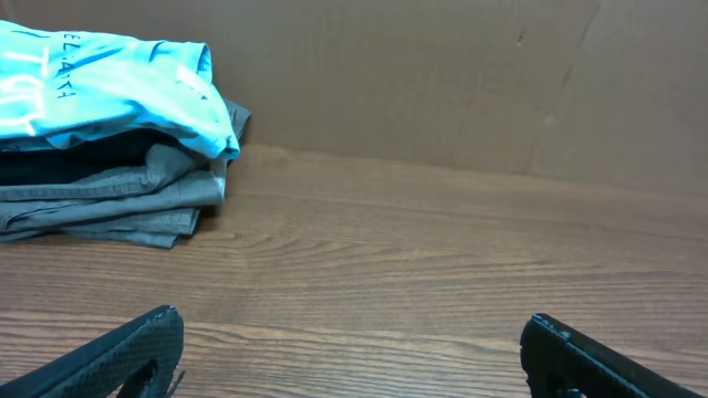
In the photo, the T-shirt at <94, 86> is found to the left of the gripper.
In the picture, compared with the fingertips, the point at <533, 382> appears lower.
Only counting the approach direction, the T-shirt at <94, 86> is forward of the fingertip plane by 27.3 centimeters.
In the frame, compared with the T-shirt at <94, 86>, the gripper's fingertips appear lower.
